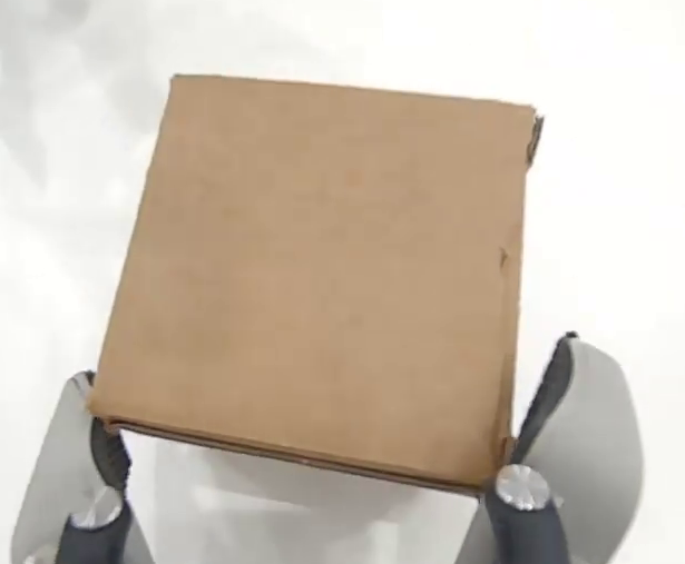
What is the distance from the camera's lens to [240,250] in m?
0.111

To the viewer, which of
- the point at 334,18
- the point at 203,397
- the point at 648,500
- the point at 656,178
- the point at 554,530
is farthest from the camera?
the point at 334,18

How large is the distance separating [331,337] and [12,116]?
0.198 meters

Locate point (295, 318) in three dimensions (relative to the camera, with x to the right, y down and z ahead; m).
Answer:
(-0.010, 0.007, 0.106)

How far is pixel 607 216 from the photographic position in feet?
0.704

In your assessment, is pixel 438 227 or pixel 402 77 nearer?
pixel 438 227

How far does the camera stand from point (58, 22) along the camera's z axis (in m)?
0.242

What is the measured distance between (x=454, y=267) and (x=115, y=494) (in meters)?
0.076

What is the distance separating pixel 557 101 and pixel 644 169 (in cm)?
4.6

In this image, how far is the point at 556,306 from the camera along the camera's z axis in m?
0.200

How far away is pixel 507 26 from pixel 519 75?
0.026 m

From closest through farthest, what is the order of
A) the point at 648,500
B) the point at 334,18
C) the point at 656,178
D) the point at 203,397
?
the point at 203,397 < the point at 648,500 < the point at 656,178 < the point at 334,18

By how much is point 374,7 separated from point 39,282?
0.603 feet

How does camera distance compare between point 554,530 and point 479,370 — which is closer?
point 554,530

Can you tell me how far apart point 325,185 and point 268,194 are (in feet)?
0.040

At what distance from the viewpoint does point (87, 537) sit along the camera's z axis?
0.075 metres

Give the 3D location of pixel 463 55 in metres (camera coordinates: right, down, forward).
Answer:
(0.051, -0.098, 0.241)

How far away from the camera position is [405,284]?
109 mm

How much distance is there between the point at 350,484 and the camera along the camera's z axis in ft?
0.569

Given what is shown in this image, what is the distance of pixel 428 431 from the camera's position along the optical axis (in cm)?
9.9

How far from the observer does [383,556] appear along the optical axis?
16.5 centimetres

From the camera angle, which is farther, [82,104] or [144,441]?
[82,104]

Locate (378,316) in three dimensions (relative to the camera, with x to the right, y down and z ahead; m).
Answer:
(0.006, 0.007, 0.106)
